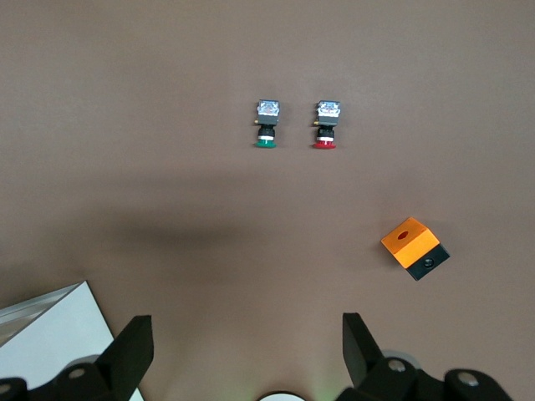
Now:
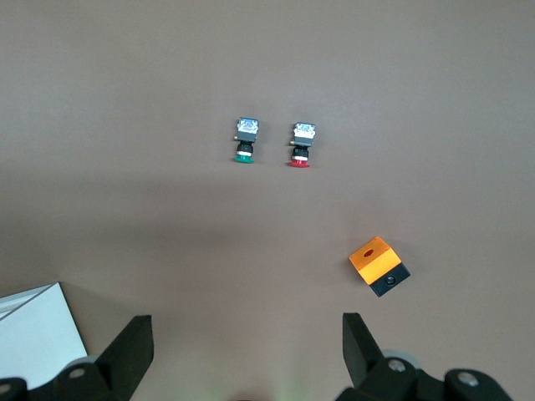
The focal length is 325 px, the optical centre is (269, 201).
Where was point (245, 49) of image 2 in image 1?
[260, 26]
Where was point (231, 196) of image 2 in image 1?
[255, 184]
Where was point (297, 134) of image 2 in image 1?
[320, 114]
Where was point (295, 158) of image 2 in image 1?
[320, 139]
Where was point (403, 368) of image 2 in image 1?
on the gripper
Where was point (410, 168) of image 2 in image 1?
[443, 142]
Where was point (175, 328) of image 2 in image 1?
[204, 321]
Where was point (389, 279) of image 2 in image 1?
[427, 261]
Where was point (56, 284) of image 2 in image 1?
[83, 282]
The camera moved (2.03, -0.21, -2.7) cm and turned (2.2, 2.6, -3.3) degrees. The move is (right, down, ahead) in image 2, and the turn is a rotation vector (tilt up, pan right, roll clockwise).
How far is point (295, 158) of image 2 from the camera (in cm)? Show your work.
Match in image 1: (320, 139)
Lens distortion: small
With the camera's turn undone = (320, 139) rotated by (-2.2, -2.6, 3.3) degrees = (308, 155)
Shift in x = 308 − 295 = 13 px
Pixels from centre = 308 − 269 = 39 px
Depth = (focal length × move right − pixels from centre × move ahead) ÷ shift = (325 × 2.03 − 39 × (-2.7)) ÷ 13 = (659.75 − (-105.3)) ÷ 13 = 765.05 ÷ 13 = 58.8 cm
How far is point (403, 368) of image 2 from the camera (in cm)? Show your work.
Match in image 1: it moves with the camera, so can't triangulate
Estimated depth ≈ 10.2 cm
